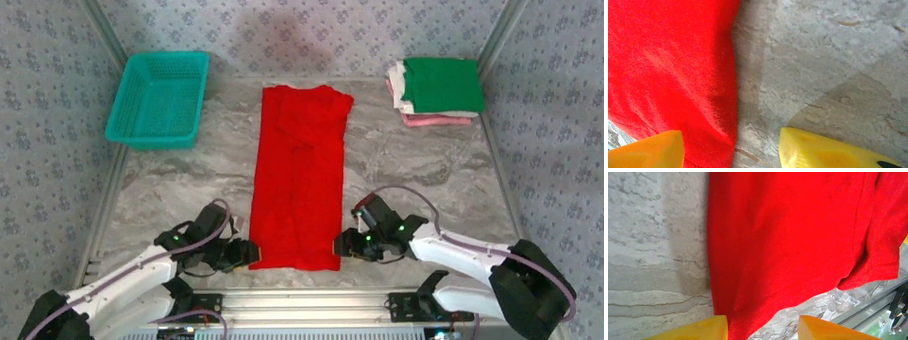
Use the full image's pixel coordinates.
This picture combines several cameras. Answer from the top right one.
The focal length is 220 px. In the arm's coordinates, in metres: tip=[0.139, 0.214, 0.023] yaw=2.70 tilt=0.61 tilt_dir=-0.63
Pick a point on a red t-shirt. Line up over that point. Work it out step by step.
Red t-shirt: at (655, 34)
Where the gripper would land: (747, 123)
Gap right in the picture ≈ -0.051 m
Gap up in the picture ≈ 0.039 m
Picture right, in the arm's axes = (cos(yaw), sin(yaw)) = (cos(2.70), sin(2.70)) = (-0.904, 0.427)
Picture up, in the arm's axes = (-sin(yaw), cos(yaw)) = (-0.427, -0.904)
Move = gap right · picture right + gap up · picture up = -0.051 · (-0.904, 0.427) + 0.039 · (-0.427, -0.904) = (0.029, -0.057) m
Goal = tip + move = (0.139, 0.214) + (0.029, -0.057) = (0.168, 0.157) m
Distance to move = √(0.029² + (-0.057)²) = 0.064 m
Lined up before moving (within 0.02 m)? 0.064 ≥ 0.02, so no
